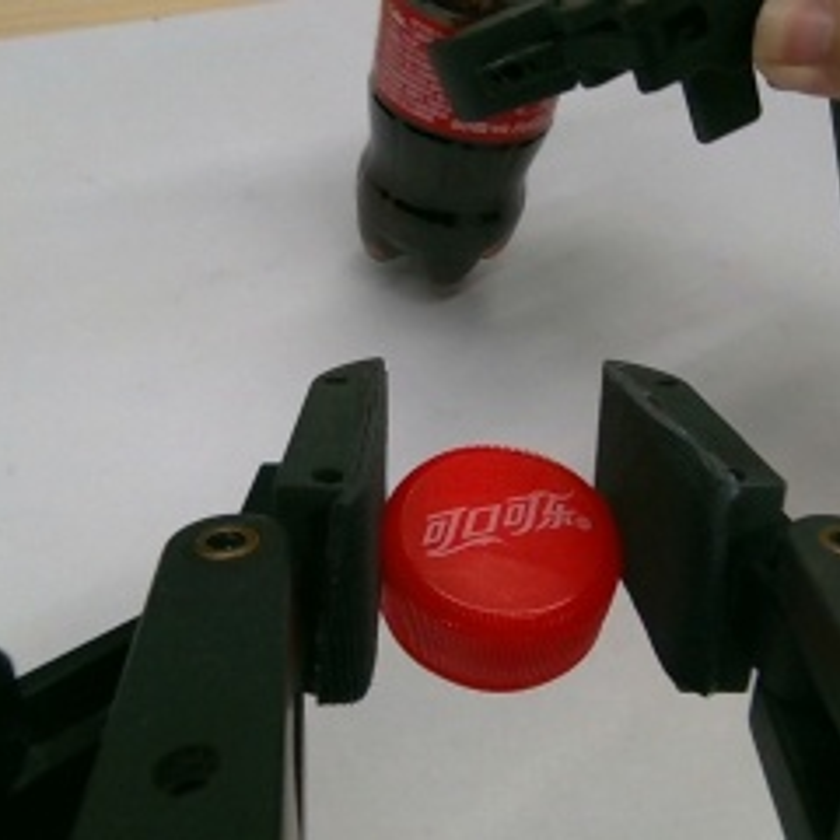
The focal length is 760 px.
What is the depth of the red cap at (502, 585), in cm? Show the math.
Physical size ≈ 3.1 cm
Opposite edges: (502, 446), (502, 691)
Apparent size = 691 - 446 = 245 px
Depth = focal length × physical size / apparent size = 760 × 3.1 / 245 = 9.6 cm
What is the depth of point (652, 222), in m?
0.365
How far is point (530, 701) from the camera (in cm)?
21.6
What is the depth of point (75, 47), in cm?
34.7
